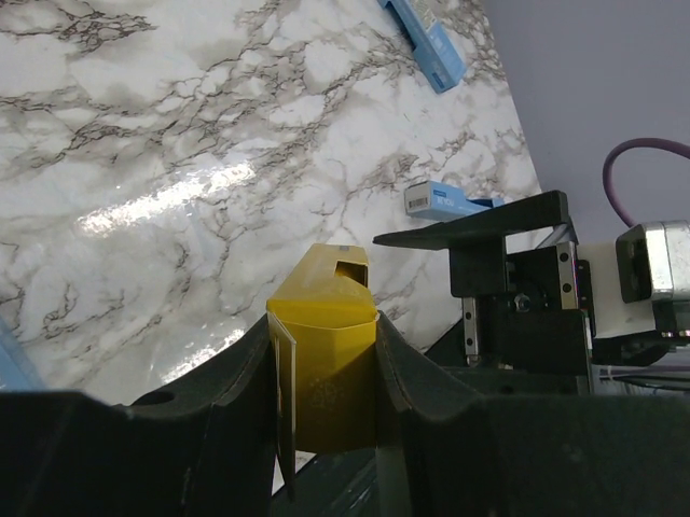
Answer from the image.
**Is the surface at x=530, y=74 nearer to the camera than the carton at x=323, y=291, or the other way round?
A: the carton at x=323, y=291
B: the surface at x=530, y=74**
A

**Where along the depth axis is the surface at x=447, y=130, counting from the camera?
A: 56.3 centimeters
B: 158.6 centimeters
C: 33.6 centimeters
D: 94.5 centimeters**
A

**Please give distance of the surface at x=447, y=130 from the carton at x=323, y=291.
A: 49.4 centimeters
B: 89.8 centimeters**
A

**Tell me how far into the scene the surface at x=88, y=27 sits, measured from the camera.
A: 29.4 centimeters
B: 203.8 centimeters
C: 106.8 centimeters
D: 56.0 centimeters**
A

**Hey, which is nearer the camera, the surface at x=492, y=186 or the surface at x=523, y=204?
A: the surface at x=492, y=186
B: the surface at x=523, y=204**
B

